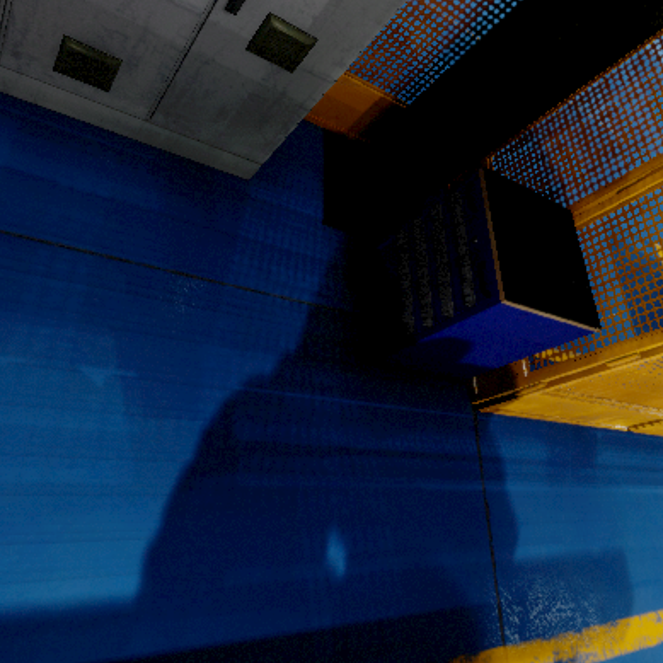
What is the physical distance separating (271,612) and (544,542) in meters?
2.07

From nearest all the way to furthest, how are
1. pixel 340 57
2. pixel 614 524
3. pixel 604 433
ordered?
1. pixel 340 57
2. pixel 614 524
3. pixel 604 433

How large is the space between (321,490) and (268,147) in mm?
1933

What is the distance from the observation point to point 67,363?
264 cm

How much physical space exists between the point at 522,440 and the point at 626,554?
1318 mm

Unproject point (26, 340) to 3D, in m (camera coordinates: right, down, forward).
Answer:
(-1.30, 0.01, 2.58)

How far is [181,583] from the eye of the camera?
2640 mm

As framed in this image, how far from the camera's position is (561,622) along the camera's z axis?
3.76 m

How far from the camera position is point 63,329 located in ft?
8.76

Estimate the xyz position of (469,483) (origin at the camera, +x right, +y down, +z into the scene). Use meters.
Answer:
(0.93, 0.97, 3.70)

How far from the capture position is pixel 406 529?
10.9ft

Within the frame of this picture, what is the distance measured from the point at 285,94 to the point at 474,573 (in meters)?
3.01

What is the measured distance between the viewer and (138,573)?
257 centimetres

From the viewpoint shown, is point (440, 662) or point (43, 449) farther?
point (440, 662)

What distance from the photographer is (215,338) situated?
305 centimetres

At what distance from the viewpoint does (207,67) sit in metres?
2.58

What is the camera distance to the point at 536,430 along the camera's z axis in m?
4.23

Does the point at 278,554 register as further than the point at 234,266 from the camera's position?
No

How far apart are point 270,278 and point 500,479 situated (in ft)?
6.92

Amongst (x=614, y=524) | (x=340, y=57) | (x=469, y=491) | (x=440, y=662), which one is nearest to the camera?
(x=340, y=57)

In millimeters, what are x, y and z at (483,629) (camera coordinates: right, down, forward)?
(913, 1712, 3407)

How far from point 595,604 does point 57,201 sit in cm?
428

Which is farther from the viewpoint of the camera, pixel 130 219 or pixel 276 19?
pixel 130 219
